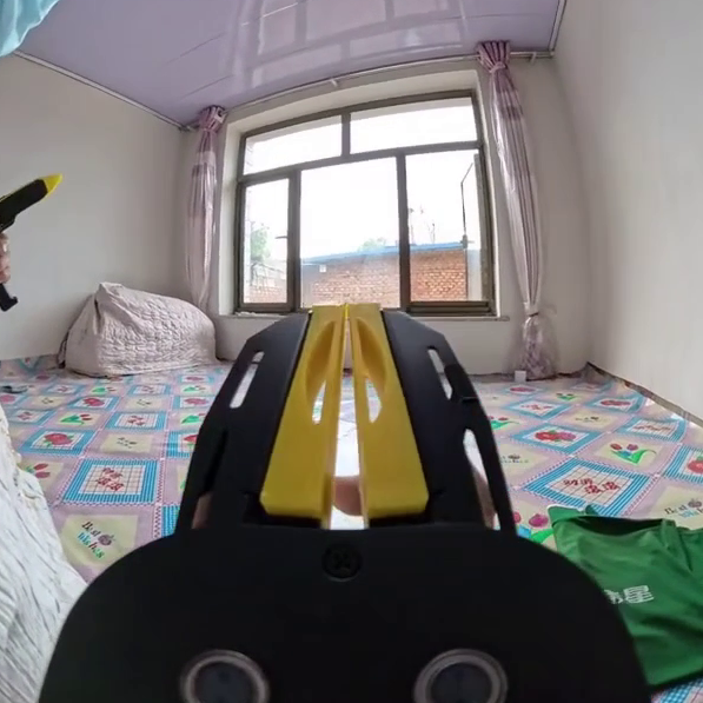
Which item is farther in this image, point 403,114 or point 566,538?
point 403,114

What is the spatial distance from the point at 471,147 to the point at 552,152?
2.173 feet

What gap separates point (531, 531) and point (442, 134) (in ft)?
8.864

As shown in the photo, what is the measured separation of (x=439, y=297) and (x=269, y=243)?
1584mm

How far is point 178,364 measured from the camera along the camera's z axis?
237.9cm

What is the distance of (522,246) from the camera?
1862 mm

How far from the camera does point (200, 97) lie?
89.17 inches

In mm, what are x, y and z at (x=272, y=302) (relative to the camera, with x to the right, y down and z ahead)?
(-716, -438, 2904)

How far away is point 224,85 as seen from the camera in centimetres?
215.2

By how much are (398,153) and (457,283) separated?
116.2cm

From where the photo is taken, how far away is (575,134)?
5.297ft

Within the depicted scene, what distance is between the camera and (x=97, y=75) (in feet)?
5.323

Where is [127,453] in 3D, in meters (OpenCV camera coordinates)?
(-0.728, 0.357, 0.924)

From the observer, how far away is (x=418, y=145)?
229.8 cm

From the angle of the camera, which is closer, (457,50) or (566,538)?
(566,538)

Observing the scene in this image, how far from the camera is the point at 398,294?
2531 mm

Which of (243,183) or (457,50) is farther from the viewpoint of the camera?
(243,183)

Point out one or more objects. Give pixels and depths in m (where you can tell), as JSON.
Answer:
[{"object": "green cotton t-shirt", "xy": [662, 591]}, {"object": "patchwork-printed bed cover", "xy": [597, 473], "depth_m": 0.745}]
